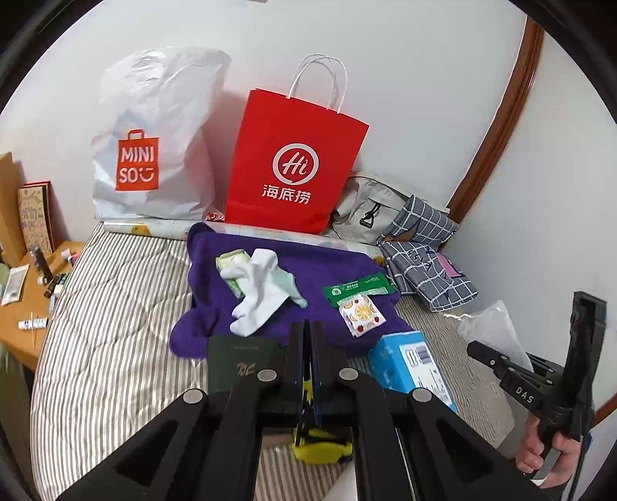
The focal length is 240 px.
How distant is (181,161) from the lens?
30.1cm

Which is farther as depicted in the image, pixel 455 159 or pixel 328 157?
pixel 455 159

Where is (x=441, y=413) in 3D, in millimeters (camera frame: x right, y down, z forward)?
(39, 41, 50)

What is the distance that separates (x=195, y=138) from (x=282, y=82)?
0.749ft

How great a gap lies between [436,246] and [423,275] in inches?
8.57

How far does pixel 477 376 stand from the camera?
0.390 meters

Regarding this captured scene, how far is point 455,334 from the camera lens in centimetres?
46.7

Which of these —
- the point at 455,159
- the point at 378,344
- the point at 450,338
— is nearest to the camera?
the point at 378,344

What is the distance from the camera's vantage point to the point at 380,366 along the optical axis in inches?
12.42

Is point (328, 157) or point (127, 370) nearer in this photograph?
point (127, 370)

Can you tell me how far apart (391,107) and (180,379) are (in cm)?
66.9

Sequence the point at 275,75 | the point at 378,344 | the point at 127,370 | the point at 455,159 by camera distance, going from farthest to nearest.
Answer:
the point at 455,159 > the point at 275,75 > the point at 378,344 > the point at 127,370

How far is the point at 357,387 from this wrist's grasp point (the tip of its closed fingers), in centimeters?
6.7

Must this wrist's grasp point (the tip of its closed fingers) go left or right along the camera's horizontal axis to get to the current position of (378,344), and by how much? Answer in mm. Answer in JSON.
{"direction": "right", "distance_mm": 108}

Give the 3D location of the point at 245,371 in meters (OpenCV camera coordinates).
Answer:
(-0.059, 0.102, 0.214)

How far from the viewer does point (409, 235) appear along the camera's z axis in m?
0.536

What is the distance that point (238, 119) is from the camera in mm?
409

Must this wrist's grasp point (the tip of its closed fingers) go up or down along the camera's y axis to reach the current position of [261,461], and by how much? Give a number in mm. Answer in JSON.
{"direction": "down", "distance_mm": 181}

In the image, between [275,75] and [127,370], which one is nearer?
[127,370]

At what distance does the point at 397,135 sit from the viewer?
508 mm

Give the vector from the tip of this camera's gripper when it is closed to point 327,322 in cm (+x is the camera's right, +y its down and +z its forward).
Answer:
(3.6, 5.2, 23.8)

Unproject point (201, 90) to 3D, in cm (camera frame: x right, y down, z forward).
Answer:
(-15.6, -26.8, 25.8)

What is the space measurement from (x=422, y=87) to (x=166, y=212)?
0.645 metres

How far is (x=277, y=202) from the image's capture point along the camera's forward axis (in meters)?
0.457

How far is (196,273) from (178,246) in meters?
0.110

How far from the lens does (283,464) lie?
20.0 cm

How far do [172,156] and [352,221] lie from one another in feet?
1.317
